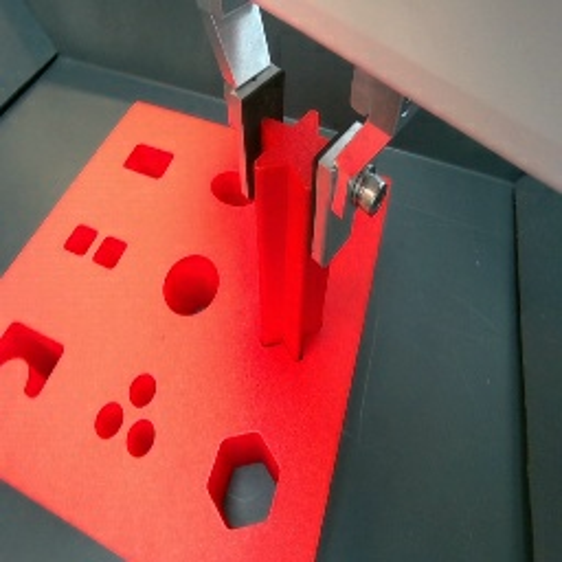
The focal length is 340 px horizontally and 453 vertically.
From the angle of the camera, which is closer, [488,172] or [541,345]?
[541,345]

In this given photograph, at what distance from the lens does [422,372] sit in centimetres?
24.8

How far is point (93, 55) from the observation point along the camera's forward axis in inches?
16.45

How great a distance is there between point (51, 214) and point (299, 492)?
0.738 ft

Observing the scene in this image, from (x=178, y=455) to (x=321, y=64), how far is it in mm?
282

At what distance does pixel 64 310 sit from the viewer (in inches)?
8.43

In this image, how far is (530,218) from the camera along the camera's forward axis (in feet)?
0.94

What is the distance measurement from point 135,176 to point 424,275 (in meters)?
0.24

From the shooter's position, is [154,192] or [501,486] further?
[154,192]

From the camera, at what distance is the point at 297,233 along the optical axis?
0.13 meters

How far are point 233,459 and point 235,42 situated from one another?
0.17m

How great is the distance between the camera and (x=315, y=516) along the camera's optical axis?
0.541 ft

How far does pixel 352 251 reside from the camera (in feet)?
0.77

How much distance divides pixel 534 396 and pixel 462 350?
0.05 m

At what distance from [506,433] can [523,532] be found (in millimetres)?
44

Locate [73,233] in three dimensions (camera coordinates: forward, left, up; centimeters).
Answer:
(24.2, 14.3, 2.5)

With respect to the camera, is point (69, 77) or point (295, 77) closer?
point (295, 77)

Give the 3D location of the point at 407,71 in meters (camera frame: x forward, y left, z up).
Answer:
(0.073, -0.028, 0.034)

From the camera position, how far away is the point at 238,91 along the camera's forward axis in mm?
124

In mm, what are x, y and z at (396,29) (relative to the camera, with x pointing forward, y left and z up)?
(71, -25, 39)

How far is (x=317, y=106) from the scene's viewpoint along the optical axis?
0.35 meters

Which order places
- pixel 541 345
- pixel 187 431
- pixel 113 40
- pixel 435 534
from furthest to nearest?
pixel 113 40 > pixel 541 345 > pixel 435 534 > pixel 187 431

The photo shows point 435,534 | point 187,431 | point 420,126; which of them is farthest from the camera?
point 420,126
